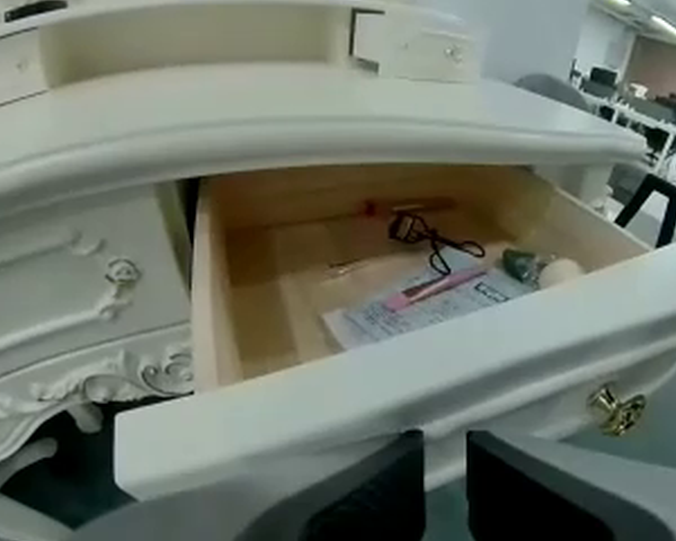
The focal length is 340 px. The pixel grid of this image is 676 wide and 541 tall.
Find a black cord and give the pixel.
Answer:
(433,237)

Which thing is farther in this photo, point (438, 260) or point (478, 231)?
point (478, 231)

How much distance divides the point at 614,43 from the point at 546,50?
5.903 metres

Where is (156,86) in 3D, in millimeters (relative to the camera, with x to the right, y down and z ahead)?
(-184, -173, 309)

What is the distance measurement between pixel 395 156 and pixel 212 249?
0.428 feet

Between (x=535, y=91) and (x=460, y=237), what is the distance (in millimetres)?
572

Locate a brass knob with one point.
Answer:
(616,411)

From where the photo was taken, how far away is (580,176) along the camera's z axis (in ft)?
1.049

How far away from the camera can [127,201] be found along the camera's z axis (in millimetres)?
213

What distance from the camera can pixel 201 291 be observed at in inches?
6.65

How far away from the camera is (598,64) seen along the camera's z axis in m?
3.965

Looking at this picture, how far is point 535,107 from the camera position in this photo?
12.38 inches

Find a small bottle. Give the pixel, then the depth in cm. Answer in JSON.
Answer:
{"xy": [528, 264], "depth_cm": 27.6}

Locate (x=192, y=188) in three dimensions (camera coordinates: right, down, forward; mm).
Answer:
(-114, -62, 265)

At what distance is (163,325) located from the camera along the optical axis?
27.4 centimetres

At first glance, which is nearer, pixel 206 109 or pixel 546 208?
pixel 206 109

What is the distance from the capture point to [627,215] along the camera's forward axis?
0.683m

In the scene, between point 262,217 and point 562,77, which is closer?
point 262,217

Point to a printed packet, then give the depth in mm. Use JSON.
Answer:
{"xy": [427, 309], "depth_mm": 257}

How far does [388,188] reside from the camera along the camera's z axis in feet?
1.158

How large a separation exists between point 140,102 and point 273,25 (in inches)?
10.84
